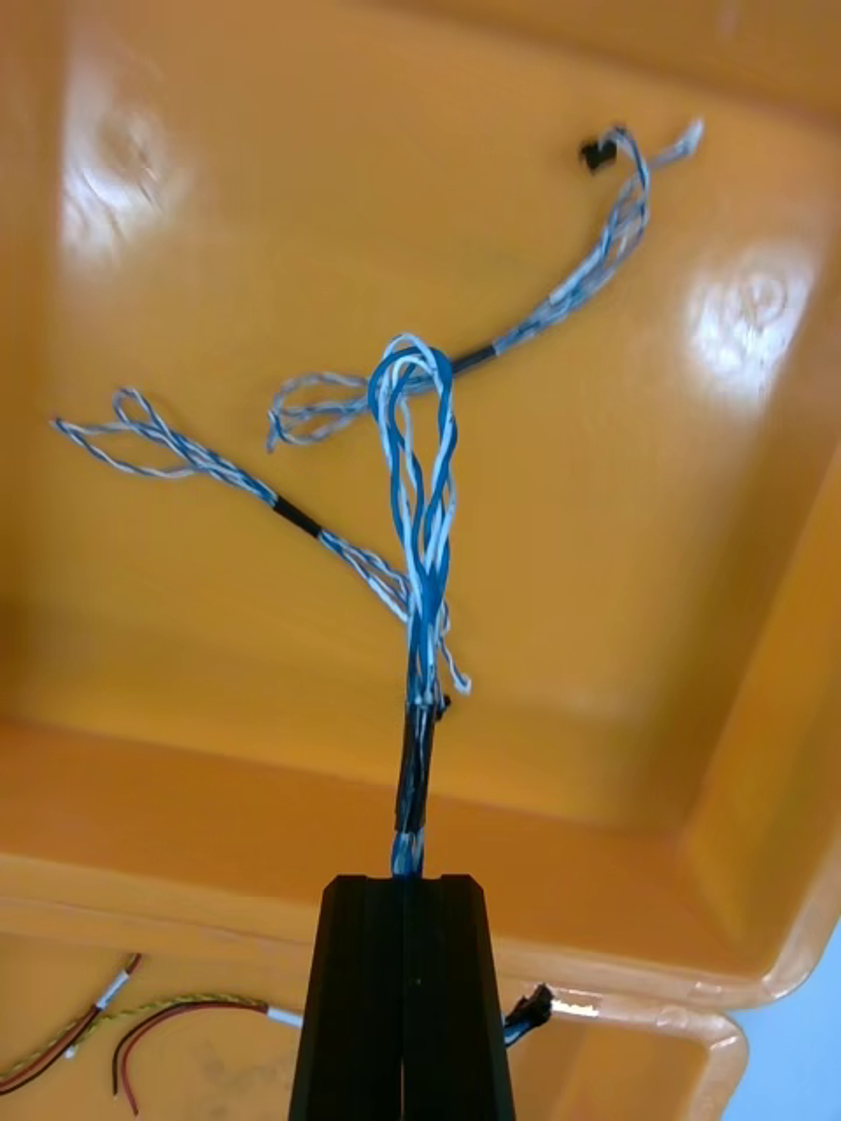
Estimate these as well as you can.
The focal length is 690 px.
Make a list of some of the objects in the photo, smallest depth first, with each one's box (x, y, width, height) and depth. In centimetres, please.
orange plastic tray: [0, 0, 841, 1009]; 22.0 cm
orange plastic tray: [0, 935, 746, 186]; 30.9 cm

